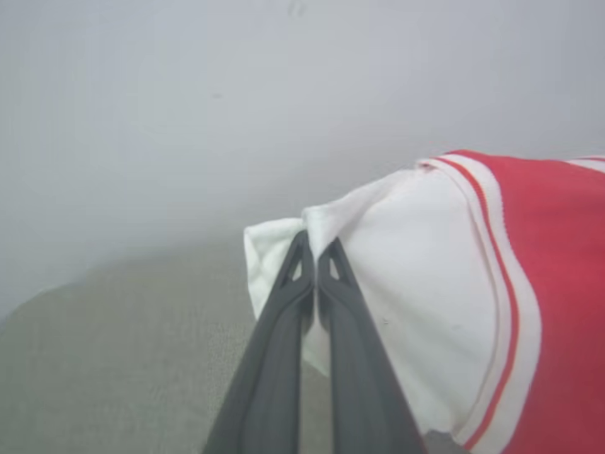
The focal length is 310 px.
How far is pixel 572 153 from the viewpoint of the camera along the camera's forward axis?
18.52 inches

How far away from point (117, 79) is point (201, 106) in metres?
0.105

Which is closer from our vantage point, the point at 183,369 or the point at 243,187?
the point at 183,369

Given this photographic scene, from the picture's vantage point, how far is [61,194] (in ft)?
1.570

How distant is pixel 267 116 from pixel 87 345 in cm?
33.2

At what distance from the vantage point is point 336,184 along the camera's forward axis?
50.2cm

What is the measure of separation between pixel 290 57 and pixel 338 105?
0.087m

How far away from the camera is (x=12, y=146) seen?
1.470 ft

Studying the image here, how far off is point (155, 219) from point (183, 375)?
0.326 meters

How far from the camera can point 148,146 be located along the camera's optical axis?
0.454 meters

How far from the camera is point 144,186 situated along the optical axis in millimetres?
497

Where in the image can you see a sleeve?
[416, 284]

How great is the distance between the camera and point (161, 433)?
0.787ft

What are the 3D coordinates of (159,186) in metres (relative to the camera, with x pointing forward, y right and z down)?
(0.498, -0.225, -0.063)

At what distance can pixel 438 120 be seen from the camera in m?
0.434

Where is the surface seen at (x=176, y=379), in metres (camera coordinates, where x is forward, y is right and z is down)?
(0.269, -0.107, 0.130)

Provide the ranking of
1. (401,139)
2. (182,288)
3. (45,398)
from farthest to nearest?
(401,139) → (182,288) → (45,398)

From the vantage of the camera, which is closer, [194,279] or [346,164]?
[194,279]
